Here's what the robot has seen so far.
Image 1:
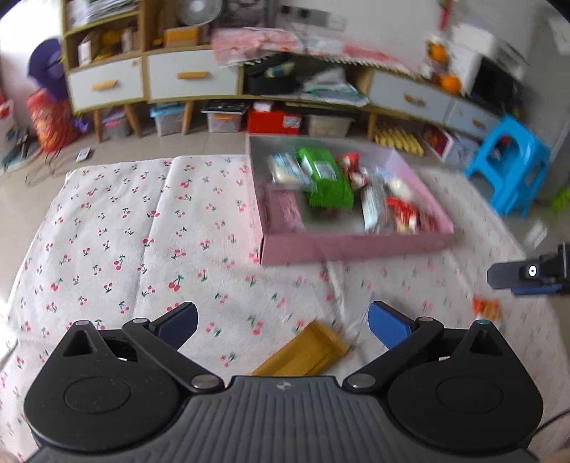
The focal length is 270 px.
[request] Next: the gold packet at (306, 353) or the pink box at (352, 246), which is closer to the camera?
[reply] the gold packet
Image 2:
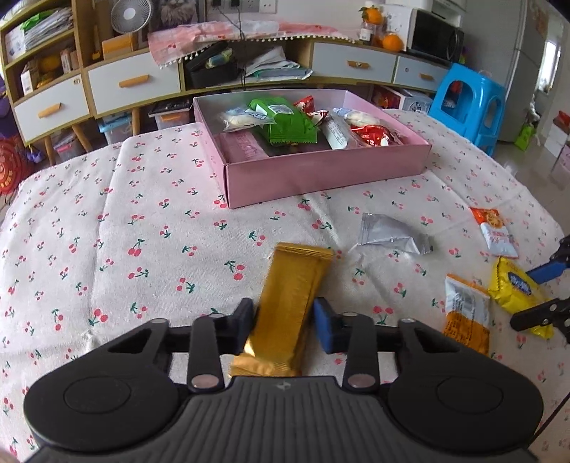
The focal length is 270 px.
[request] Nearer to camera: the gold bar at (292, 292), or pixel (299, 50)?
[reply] the gold bar at (292, 292)
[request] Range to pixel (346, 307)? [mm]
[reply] 171 millimeters
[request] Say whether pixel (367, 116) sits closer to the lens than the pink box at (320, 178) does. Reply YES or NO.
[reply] NO
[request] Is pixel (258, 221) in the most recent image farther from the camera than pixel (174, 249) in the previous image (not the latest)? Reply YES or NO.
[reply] NO
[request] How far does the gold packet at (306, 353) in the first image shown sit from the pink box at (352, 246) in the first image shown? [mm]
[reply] 120 millimeters
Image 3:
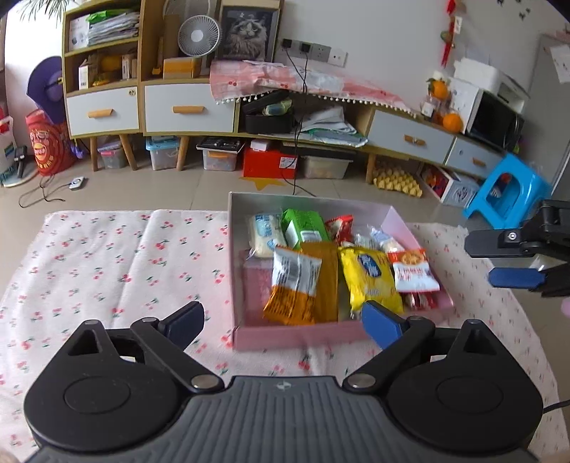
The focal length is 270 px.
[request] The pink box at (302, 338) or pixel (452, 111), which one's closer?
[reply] the pink box at (302, 338)
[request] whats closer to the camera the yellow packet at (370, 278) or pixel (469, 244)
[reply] pixel (469, 244)
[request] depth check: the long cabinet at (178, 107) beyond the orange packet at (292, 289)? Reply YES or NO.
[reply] YES
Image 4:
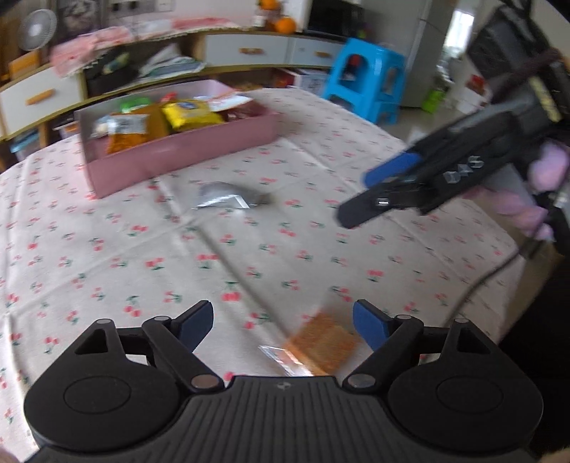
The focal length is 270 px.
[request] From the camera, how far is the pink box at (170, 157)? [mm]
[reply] 264 millimeters
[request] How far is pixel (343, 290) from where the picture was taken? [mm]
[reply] 211 millimeters
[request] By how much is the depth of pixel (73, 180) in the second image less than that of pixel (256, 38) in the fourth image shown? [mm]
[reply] 719 millimeters
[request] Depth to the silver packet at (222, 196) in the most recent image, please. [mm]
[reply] 243 millimeters
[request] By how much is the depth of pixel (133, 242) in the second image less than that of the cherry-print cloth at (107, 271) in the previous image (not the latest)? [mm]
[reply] 68 millimeters
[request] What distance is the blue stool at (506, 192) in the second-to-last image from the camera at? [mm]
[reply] 1139 millimeters
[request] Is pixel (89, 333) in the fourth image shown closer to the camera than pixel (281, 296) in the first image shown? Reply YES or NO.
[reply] YES
